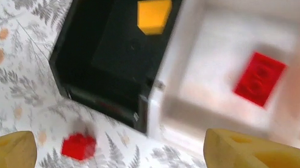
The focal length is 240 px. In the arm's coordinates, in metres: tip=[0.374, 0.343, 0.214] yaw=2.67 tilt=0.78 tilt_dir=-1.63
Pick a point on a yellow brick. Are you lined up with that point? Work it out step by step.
Yellow brick: at (155, 15)
Spot straight below the gripper: (178, 122)
Offset right in the picture ≈ -0.017 m
Offset up in the picture ≈ 0.119 m
Picture right, in the arm's axes = (cos(yaw), sin(yaw)) = (cos(2.67), sin(2.67)) = (-0.891, 0.454)
Picture up, in the arm's axes = (-sin(yaw), cos(yaw)) = (-0.454, -0.891)
Move = offset right × picture right + offset up × picture up = -0.017 × (-0.891, 0.454) + 0.119 × (-0.454, -0.891) = (-0.039, -0.114) m
New position = tip + move = (0.374, 0.343) + (-0.039, -0.114) = (0.335, 0.229) m
Length of the move = √((-0.039)² + (-0.114)²) = 0.120 m
Lined up (within 0.02 m)? 0.120 ≥ 0.02, so no
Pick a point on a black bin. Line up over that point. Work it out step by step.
Black bin: at (103, 87)
Spot straight below the gripper: (178, 122)
Offset right in the picture ≈ -0.098 m
Offset up in the picture ≈ 0.044 m
Picture right, in the arm's axes = (cos(yaw), sin(yaw)) = (cos(2.67), sin(2.67)) = (-0.891, 0.454)
Picture up, in the arm's axes = (-sin(yaw), cos(yaw)) = (-0.454, -0.891)
Move = offset right × picture right + offset up × picture up = -0.098 × (-0.891, 0.454) + 0.044 × (-0.454, -0.891) = (0.067, -0.084) m
New position = tip + move = (0.374, 0.343) + (0.067, -0.084) = (0.441, 0.259) m
Length of the move = √(0.067² + (-0.084)²) = 0.107 m
Lined up before moving (within 0.02 m)? 0.107 ≥ 0.02, so no
